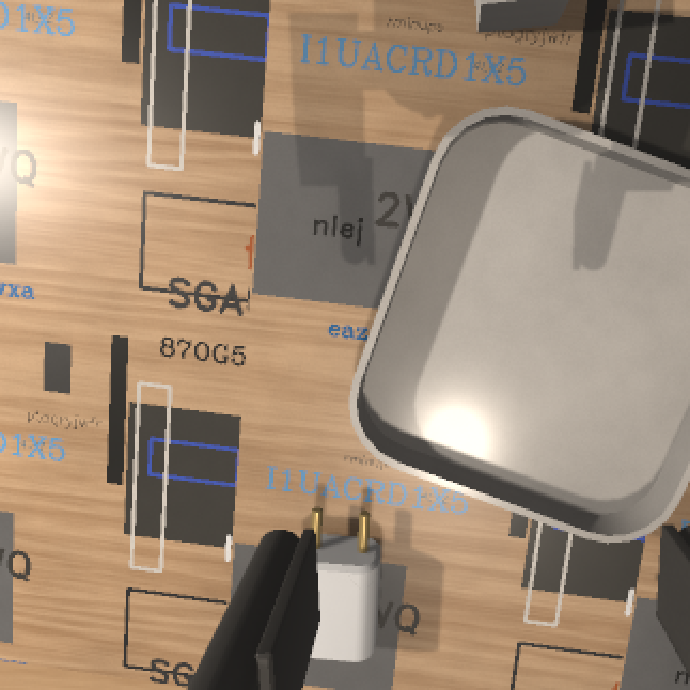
Determine if the end effector, advanced 190 millimeters along its pointing direction, would still be short of the plug @ (347, 592).
Nope

Determine if the end effector, advanced 200 millimeters along its pointing direction, would still be short of the tray @ (565, 323).
Nope

Does the tray @ (565, 323) lie on the left-hand or right-hand side of the gripper?
Right

Where do I need to move, side to side and up and down, to be pointing at the plug @ (347, 592), in millimetres? Roughly is fine.
42 millimeters left, 77 millimeters down

